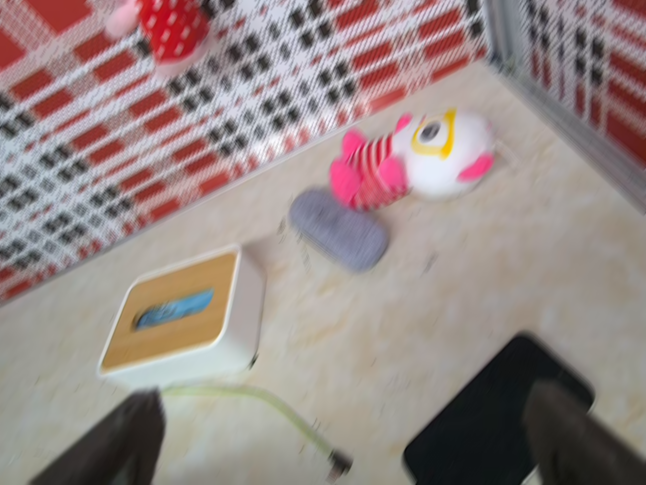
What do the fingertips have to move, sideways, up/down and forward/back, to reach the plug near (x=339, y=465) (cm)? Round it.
left 0 cm, down 25 cm, forward 14 cm
